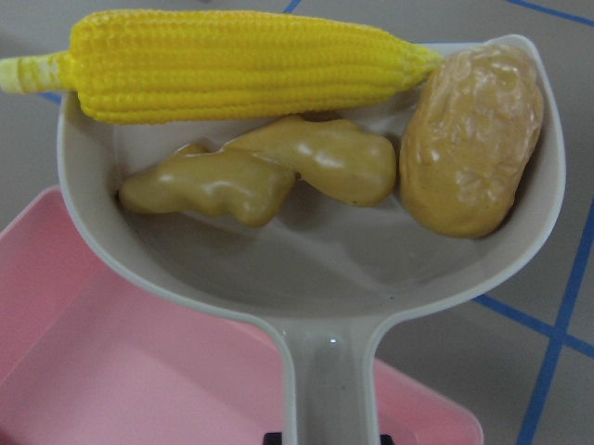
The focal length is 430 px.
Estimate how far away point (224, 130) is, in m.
0.204
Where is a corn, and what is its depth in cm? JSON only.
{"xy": [139, 65], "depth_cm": 16.3}
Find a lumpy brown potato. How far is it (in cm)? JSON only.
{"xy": [473, 129], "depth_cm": 16.7}
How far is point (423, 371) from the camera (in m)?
0.325
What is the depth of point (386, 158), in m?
0.187
